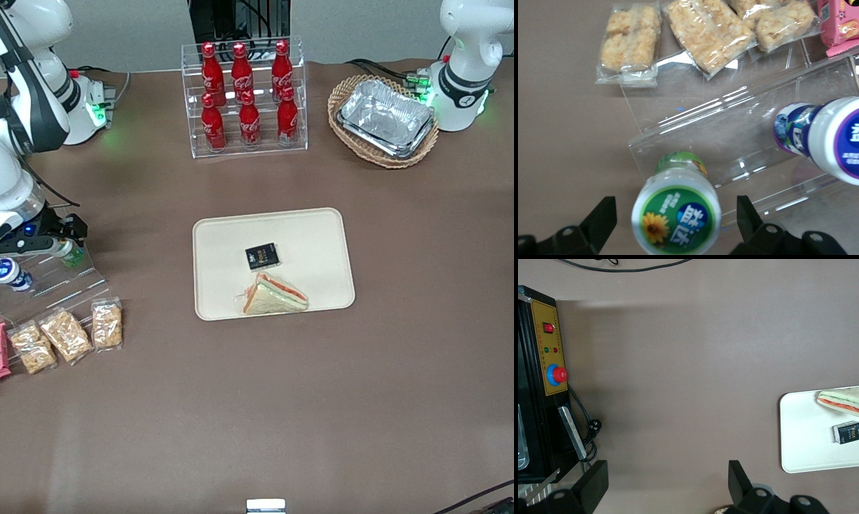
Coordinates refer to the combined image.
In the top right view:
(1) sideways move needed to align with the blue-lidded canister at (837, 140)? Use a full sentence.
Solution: The left/right gap between the gripper fingers and the blue-lidded canister at (837, 140) measures 9.6 cm right.
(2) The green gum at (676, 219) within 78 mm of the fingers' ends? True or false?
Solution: True.
